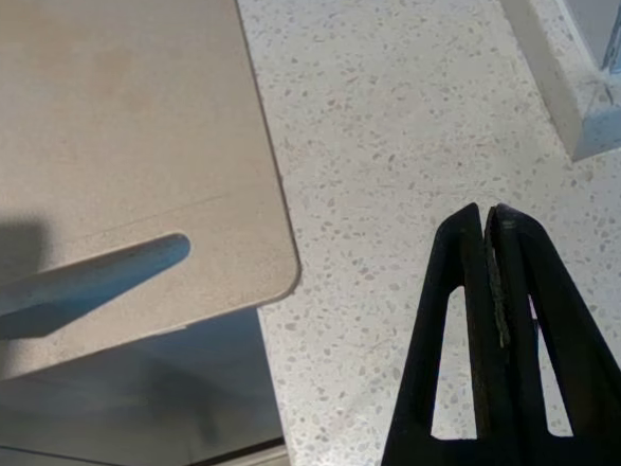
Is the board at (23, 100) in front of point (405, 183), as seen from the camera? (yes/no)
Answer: No
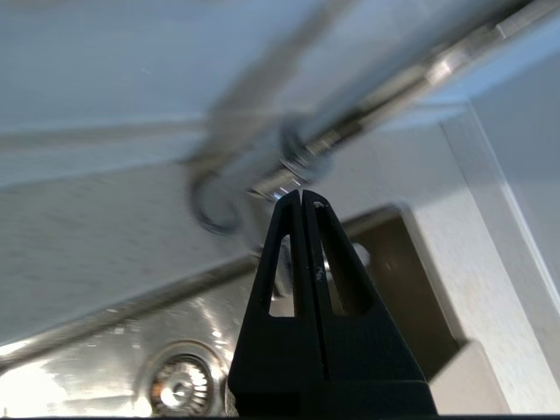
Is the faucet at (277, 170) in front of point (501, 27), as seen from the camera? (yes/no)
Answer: No
